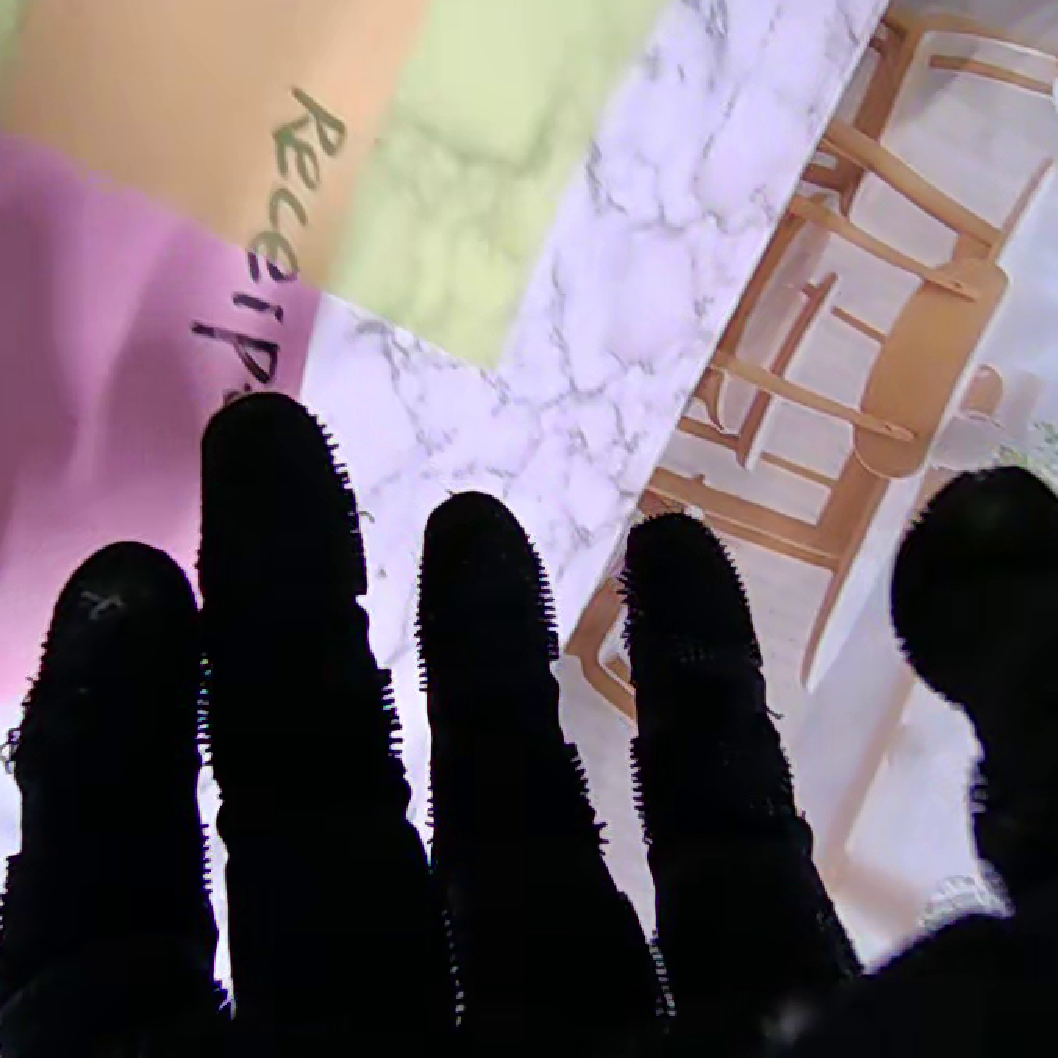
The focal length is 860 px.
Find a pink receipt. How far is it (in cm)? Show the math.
Location: (113, 321)
Edges: (11, 695), (158, 207)
Apparent span = sqrt((158 - 11)**2 + (695 - 207)**2) = 510 px
Actual span ~ 9.5 cm
Depth = focal length * actual span / apparent span = 860 * 9.5 / 510 = 16.0 cm
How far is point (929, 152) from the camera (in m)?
0.629
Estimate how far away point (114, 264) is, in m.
0.144
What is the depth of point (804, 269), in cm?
61.3
